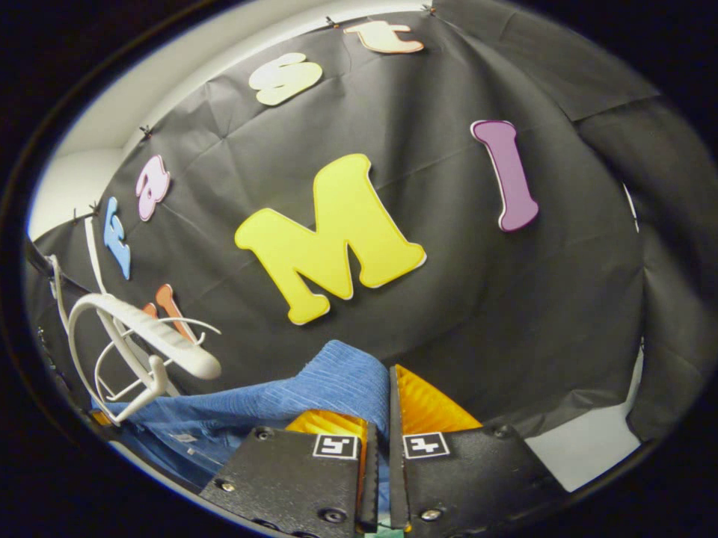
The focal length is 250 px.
How far is the blue garment at (319, 392) from me, looking through this camera, in mm? A rough figure will do. Say it as you would aloud.
=> one hundred two millimetres
How far is the spot at pixel (438, 418) from me, looking through this camera, in mm? A rough figure will do. Say it as you would aloud.
=> seventy-five millimetres
How far is the spot at pixel (422, 420) from me, looking through this camera, in mm? A rough figure will do. Say it as you would aloud.
=> seventy-six millimetres
How far is the spot at pixel (565, 386) from me, looking through this camera, in mm? A rough figure will do. Say it as you would aloud.
=> five hundred eighty-six millimetres
How far is the spot at pixel (452, 314) from me, looking through this camera, in mm? A rough figure will do. Say it as you would aloud.
=> five hundred eleven millimetres
How far is the spot at pixel (219, 165) from me, looking through this camera, in mm? A rough figure will do. Say it as you would aloud.
=> four hundred ninety millimetres
What is the direct line distance between the spot at pixel (452, 314) and the blue garment at (319, 392), in mm? A rough figure will do. Say it as you would aloud.
=> four hundred seventy-five millimetres
Find how much deeper the spot at pixel (571, 217) is than the spot at pixel (377, 426) in this image. (Unit: mm) A rough figure will do. Say it as you would aloud.
=> three hundred forty-three millimetres
